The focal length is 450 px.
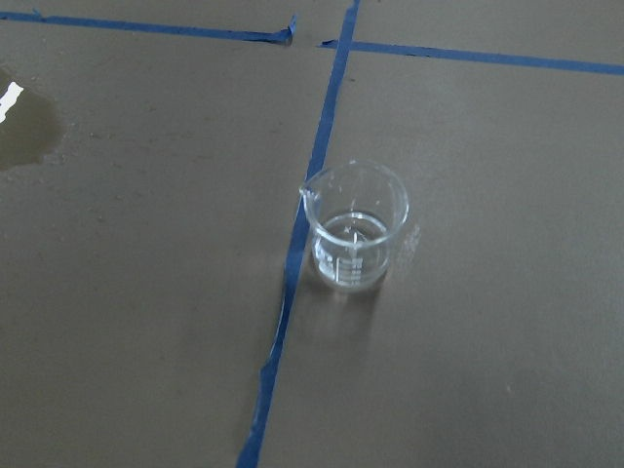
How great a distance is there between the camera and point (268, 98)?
0.331m

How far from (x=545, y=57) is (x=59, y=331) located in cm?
38.0

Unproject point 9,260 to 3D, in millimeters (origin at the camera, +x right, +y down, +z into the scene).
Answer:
(-187, 17, 276)

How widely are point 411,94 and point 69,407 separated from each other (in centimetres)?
29.2

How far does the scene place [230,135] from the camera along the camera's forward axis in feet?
1.037

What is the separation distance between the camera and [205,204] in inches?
11.41

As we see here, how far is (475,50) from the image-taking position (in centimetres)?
34.7

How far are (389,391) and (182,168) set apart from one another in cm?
19.3

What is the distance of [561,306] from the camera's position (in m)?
0.250

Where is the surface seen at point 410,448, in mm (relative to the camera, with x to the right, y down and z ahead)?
(48, 105, 220)

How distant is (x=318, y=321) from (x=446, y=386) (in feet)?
0.244

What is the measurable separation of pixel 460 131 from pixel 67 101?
28.8 cm

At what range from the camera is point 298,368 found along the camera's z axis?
0.239m

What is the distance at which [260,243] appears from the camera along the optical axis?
27.5 centimetres

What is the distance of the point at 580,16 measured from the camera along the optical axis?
361 millimetres

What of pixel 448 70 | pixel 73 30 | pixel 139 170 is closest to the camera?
pixel 139 170

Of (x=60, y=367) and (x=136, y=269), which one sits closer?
(x=60, y=367)

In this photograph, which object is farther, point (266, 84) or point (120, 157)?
point (266, 84)

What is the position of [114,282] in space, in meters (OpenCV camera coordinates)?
(-0.117, 0.029, 0.267)

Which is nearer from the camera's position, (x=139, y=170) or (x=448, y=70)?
(x=139, y=170)

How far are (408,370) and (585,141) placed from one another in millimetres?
199

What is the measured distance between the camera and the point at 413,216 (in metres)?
0.280

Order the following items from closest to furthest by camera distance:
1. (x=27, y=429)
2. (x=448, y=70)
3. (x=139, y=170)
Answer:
(x=27, y=429), (x=139, y=170), (x=448, y=70)
